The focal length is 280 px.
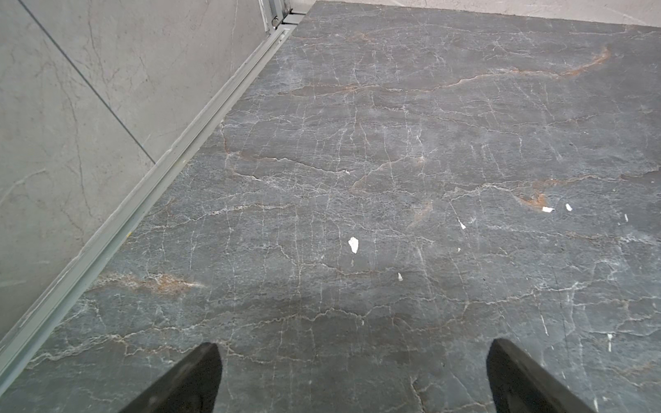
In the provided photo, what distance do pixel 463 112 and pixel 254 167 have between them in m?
0.183

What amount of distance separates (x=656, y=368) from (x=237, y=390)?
205 millimetres

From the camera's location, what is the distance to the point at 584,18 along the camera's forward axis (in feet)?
0.966

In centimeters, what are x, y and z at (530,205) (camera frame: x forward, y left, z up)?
(17.4, -13.5, 0.1)

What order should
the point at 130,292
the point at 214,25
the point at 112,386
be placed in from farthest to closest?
the point at 214,25 → the point at 130,292 → the point at 112,386

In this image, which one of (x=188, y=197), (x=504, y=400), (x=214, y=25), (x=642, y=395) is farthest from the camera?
(x=214, y=25)

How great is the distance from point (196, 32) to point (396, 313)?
0.343 m

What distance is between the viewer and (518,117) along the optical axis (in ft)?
0.724

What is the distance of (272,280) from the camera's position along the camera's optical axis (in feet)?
0.564

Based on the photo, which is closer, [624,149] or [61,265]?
[624,149]

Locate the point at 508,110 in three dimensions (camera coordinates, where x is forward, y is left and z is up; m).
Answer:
(0.227, -0.155, 0.078)

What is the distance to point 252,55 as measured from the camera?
37.7 cm

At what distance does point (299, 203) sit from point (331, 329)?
0.279 ft

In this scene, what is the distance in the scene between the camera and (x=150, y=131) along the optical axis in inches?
11.51

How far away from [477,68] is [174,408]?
322mm

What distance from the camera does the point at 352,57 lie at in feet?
0.994

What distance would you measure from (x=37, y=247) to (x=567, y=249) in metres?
0.375

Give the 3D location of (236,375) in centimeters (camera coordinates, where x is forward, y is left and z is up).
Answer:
(14.6, 4.7, -8.1)

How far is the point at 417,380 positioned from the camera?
0.434 ft

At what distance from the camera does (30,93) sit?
0.214 m

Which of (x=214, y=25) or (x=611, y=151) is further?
(x=214, y=25)

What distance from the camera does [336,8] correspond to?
0.379 metres

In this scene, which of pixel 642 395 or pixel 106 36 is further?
pixel 106 36
